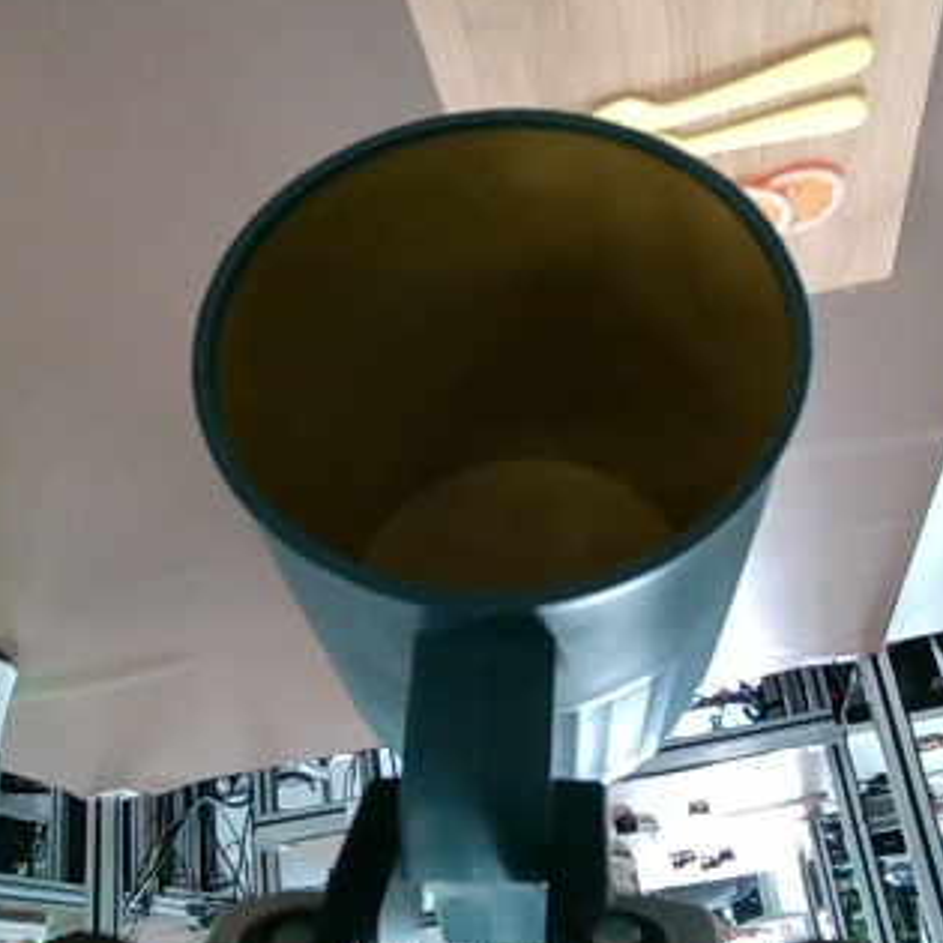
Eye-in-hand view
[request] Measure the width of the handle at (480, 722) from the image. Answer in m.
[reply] 0.017m.
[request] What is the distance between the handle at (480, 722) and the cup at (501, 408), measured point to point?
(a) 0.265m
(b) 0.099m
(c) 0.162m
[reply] b
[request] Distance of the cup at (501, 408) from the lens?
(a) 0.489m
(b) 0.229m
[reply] b
